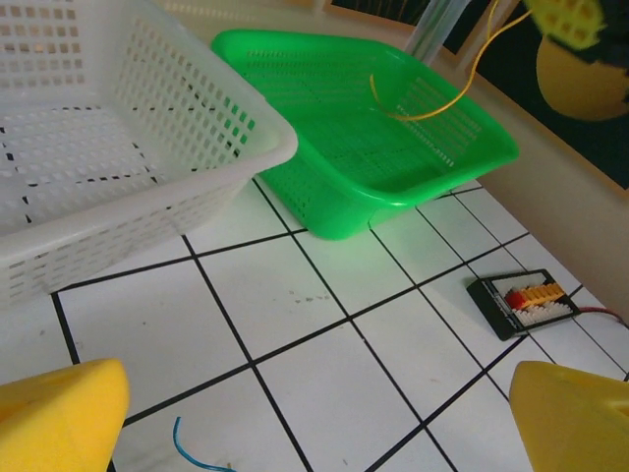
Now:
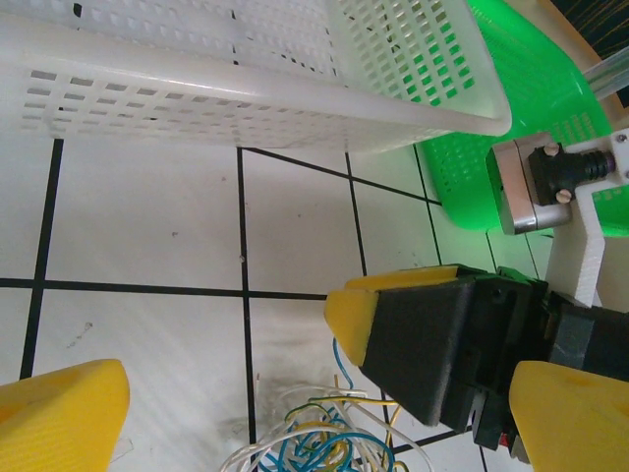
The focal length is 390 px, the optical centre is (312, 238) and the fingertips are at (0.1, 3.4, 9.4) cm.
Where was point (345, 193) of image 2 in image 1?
[193, 274]
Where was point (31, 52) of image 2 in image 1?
out of view
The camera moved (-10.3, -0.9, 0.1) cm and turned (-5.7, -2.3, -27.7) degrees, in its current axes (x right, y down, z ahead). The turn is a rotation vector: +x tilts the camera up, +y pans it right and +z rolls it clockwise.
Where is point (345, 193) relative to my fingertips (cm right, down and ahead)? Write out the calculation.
In image 1: (193, 274)
Lens distortion: small
Corrected for the turn = (193, 274) rotated by (5.7, 2.3, 27.7) degrees = (215, 181)
Shift in x = 215 - 345 = -130 px
Pixels from centre = 215 - 312 = -97 px
Depth = (focal length × move right - pixels from centre × move ahead) / shift = (390 × (-10.3) - (-97) × 0.1) / (-130) = (-4017 - (-9.7)) / (-130) = -4007.3 / (-130) = 30.8 cm
Right of the camera = (x - centre x) × depth / focal length = (345 - 312) × 30.8 / 390 = 2.6 cm
Down from the camera = (y - centre y) × depth / focal length = (193 - 238) × 30.8 / 390 = -3.6 cm
Offset = (right, down, depth) - fingertips = (2.6, -3.6, 30.8) - (0.1, 3.4, 9.4) = (2.5, -7.0, 21.4) cm
If I closed now, would that point be between the fingertips? no
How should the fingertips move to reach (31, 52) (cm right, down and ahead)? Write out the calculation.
In image 1: out of view, so can't triangulate
Depth by eye ≈ 9.3 cm
Right of the camera = (x - centre x) × depth / focal length = (31 - 312) × 9.3 / 390 = -6.7 cm
Down from the camera = (y - centre y) × depth / focal length = (52 - 238) × 9.3 / 390 = -4.4 cm
Offset = (right, down, depth) - fingertips = (-6.7, -4.4, 9.3) - (0.1, 3.4, 9.4) = (-6.8, -7.8, -0.1) cm
If I closed now, would that point be between the fingertips? no
